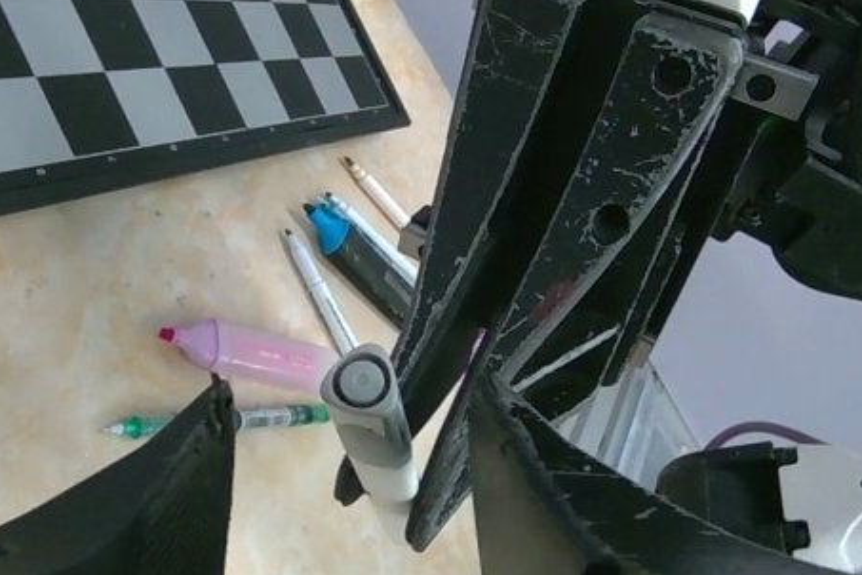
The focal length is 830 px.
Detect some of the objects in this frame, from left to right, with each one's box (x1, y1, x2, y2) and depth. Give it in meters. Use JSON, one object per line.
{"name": "pink highlighter", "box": [158, 320, 339, 398], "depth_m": 0.355}
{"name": "white pen", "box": [282, 228, 358, 354], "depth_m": 0.426}

